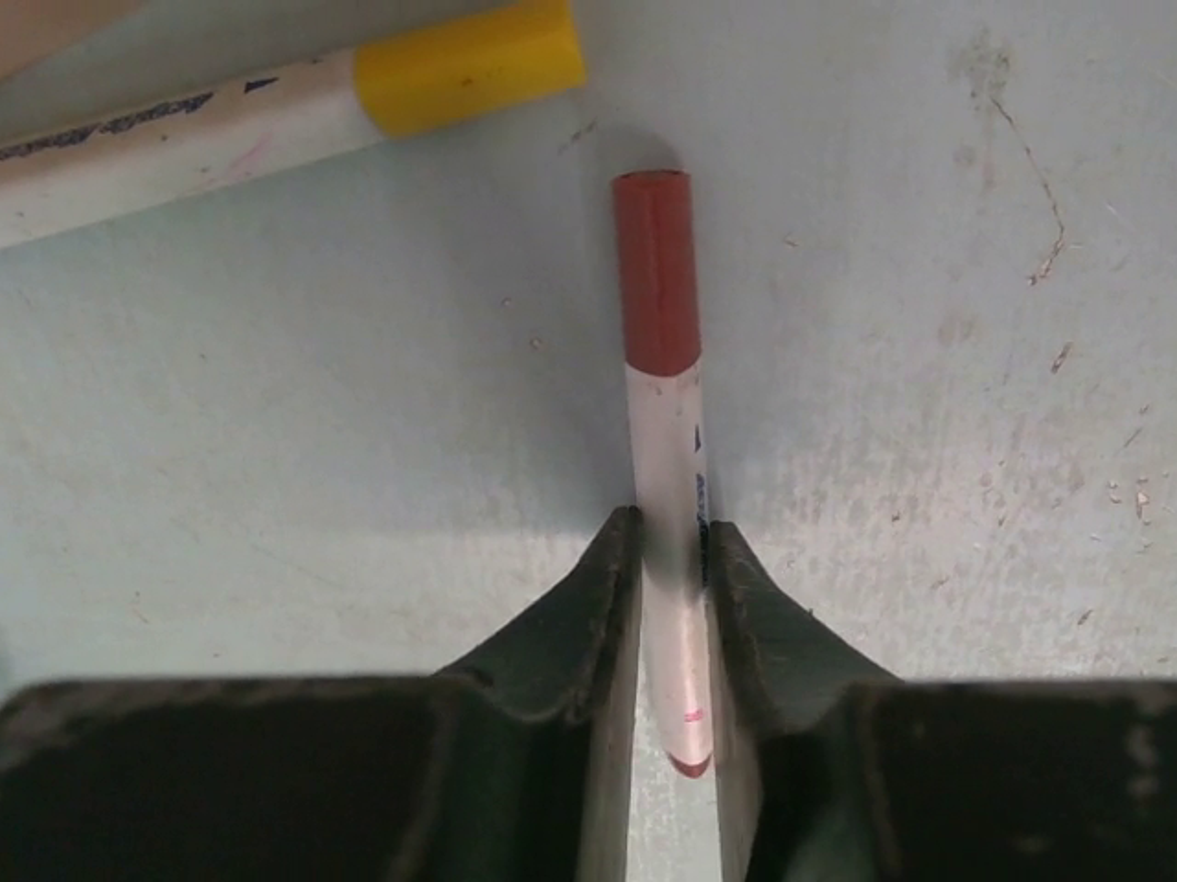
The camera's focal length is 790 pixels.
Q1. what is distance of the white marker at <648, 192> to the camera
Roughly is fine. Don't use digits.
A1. Twelve centimetres.

